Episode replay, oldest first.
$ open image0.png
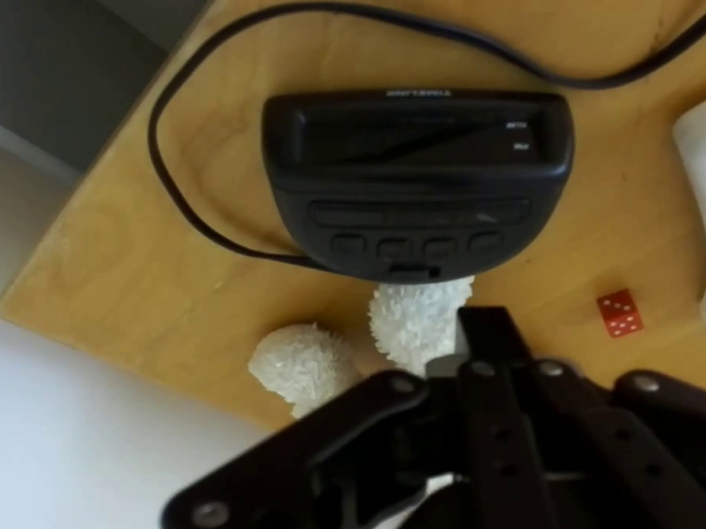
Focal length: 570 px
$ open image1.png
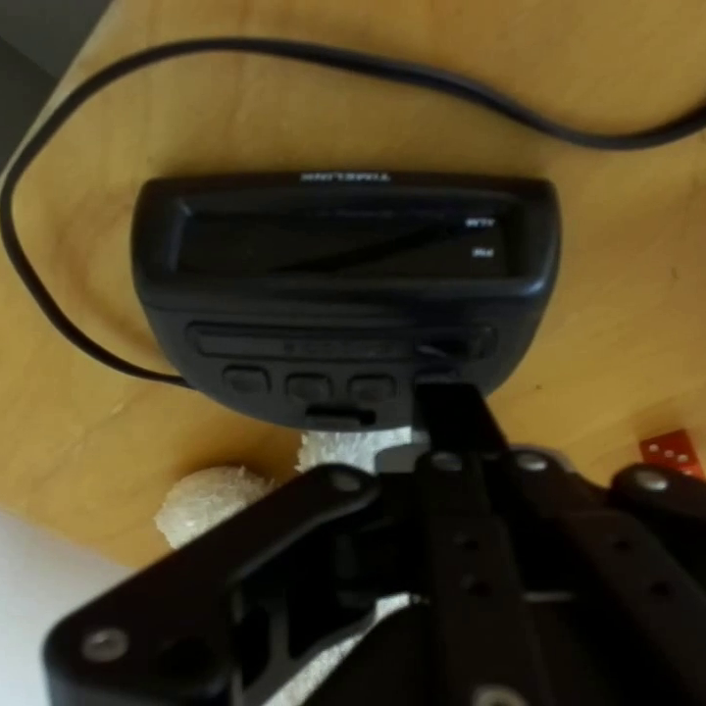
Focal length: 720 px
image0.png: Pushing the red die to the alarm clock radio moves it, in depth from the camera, closer
